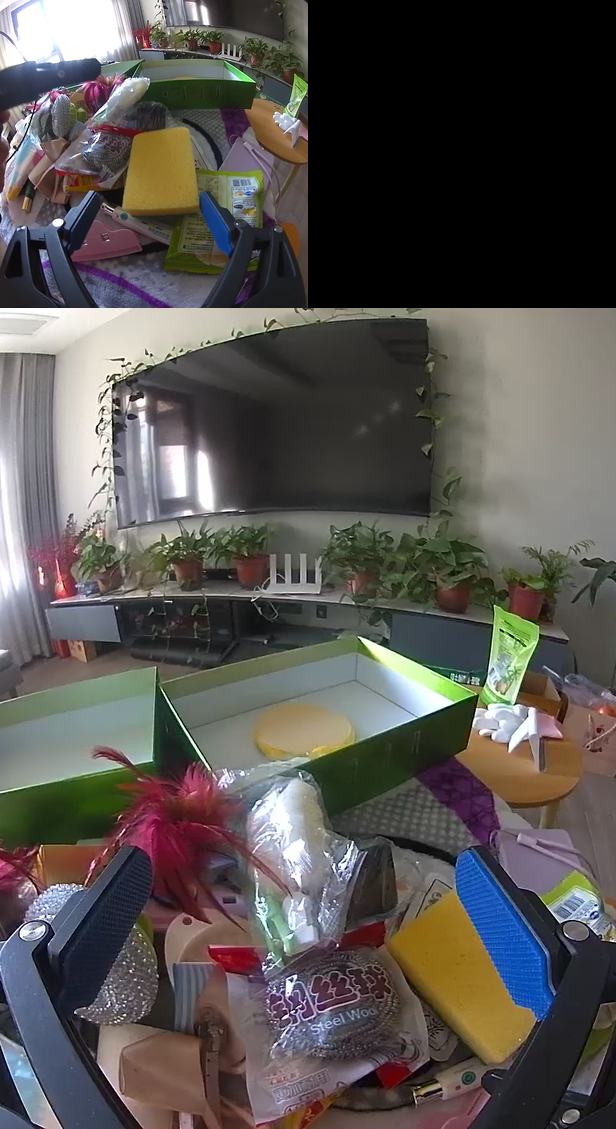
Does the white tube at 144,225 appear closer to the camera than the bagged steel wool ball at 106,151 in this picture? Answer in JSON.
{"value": true}
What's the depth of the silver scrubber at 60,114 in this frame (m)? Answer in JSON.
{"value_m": 0.194}
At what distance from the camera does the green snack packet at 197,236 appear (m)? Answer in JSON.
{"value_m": 0.114}
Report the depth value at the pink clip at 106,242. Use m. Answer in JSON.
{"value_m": 0.128}
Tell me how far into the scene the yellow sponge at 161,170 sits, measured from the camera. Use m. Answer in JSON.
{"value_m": 0.138}
